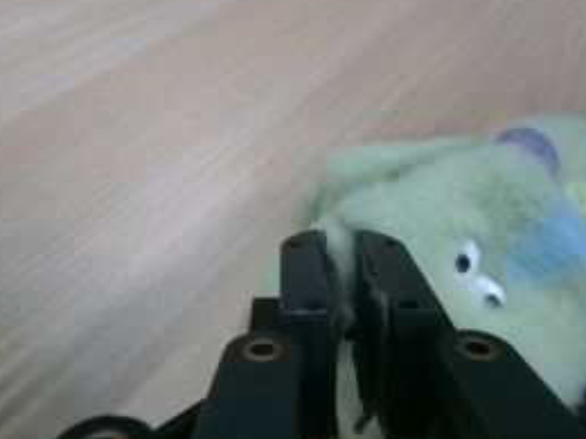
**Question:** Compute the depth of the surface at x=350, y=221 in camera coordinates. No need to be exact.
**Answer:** 0.11 meters.

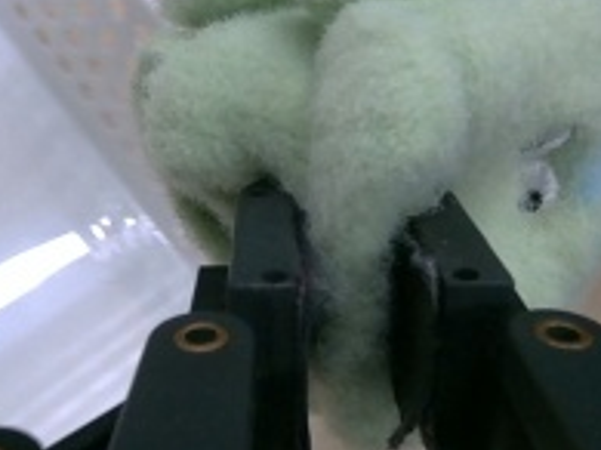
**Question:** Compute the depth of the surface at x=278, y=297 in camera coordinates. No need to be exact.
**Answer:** 0.07 meters.

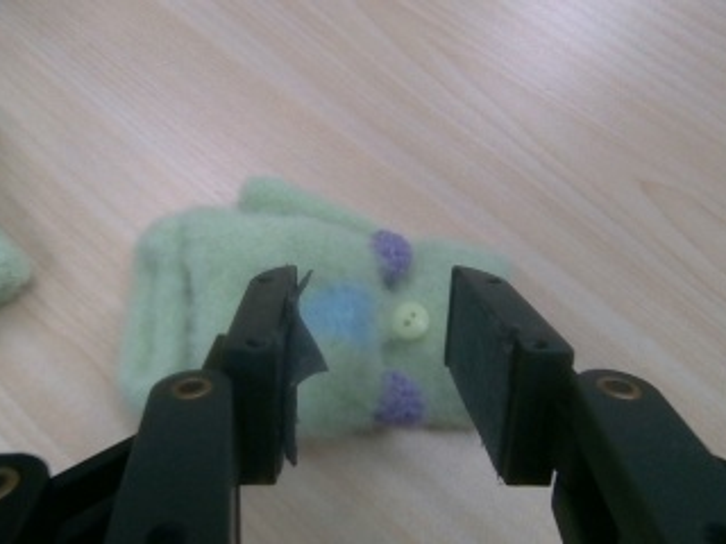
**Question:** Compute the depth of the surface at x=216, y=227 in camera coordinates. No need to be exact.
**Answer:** 0.15 meters.

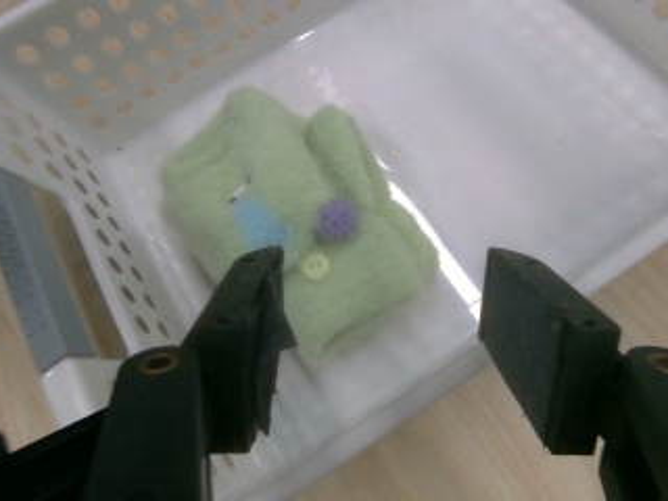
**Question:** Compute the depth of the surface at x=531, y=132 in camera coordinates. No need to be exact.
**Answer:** 0.22 meters.

